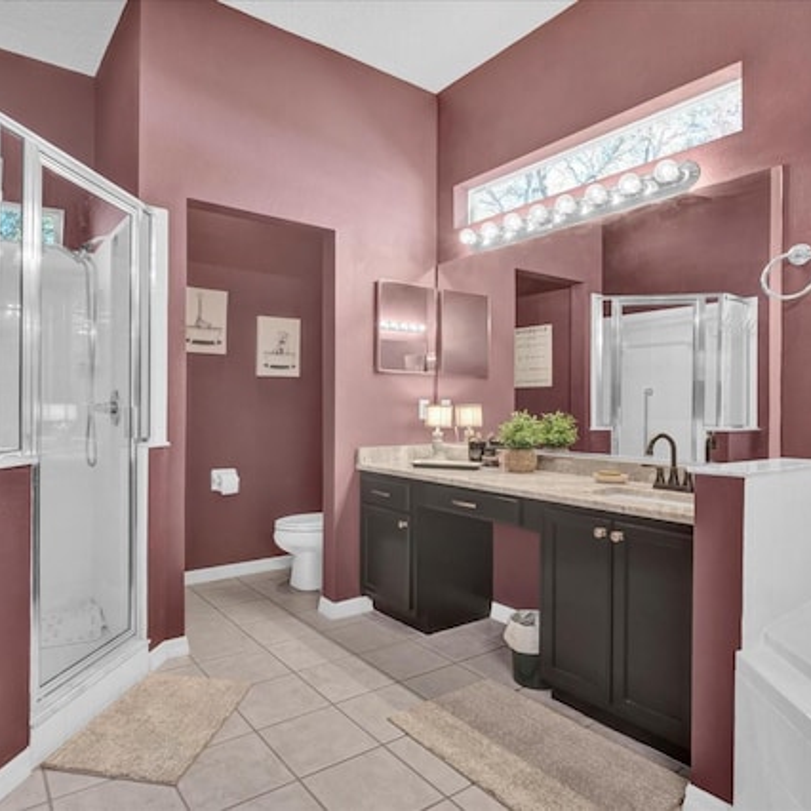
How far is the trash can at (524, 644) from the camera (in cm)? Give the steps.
Endpoints: (519, 609), (526, 688)
True size ≈ 34.2 cm
Size in the image = √((526 - 519)² + (688 - 609)²) = 79 px
Focal length ≈ 570 px
Depth = focal length × true size / size in the image = 570 × 34.2 / 79 = 246.8 cm
